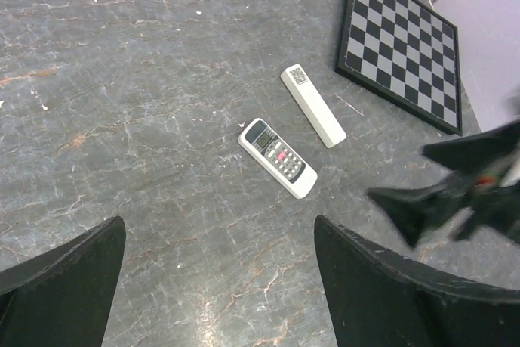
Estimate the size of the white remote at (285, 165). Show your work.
Physical size ~ 13.4 cm
Opposite edges: (246, 127), (310, 189)
Size in pixels = sqrt((310 - 246)**2 + (189 - 127)**2) = 89 px
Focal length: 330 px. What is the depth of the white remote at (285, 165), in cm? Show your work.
Distance from the camera = focal length * physical size / size in pixels = 330 * 13.4 / 89 = 49.7 cm
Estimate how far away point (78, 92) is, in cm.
42.1
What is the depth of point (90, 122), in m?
0.416
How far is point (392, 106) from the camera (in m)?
0.638
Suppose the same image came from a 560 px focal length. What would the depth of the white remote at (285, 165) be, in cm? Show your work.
Distance from the camera = focal length * physical size / size in pixels = 560 * 13.4 / 89 = 84.3 cm
